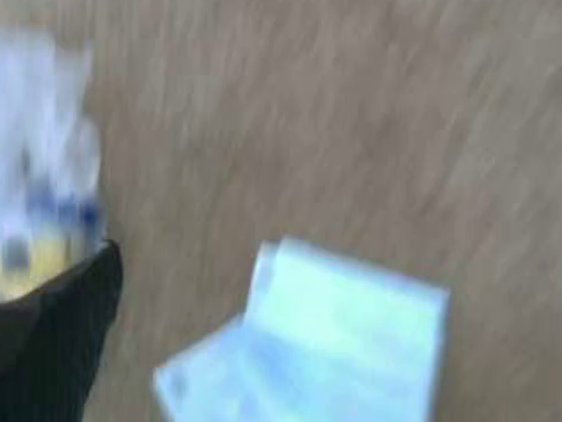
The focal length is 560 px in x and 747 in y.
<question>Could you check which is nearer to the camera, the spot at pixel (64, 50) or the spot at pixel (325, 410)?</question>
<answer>the spot at pixel (325, 410)</answer>
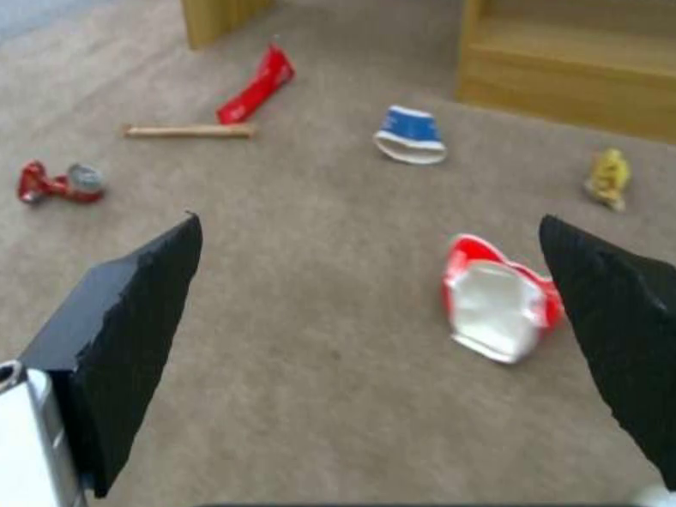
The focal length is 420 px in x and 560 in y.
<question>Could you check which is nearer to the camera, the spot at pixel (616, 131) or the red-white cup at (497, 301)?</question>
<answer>the red-white cup at (497, 301)</answer>
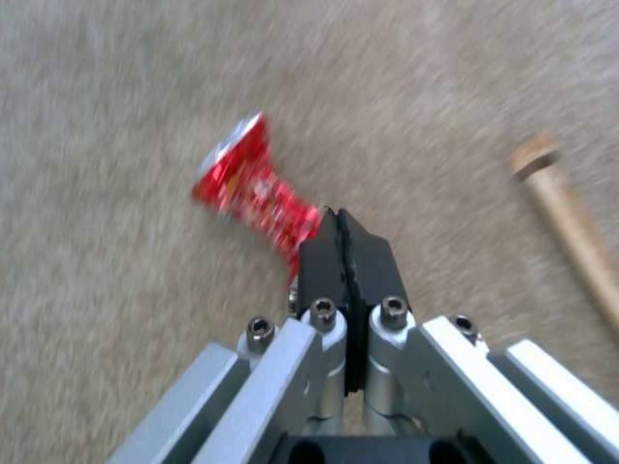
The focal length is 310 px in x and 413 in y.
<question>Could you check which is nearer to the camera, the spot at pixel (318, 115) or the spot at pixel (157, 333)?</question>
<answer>the spot at pixel (157, 333)</answer>
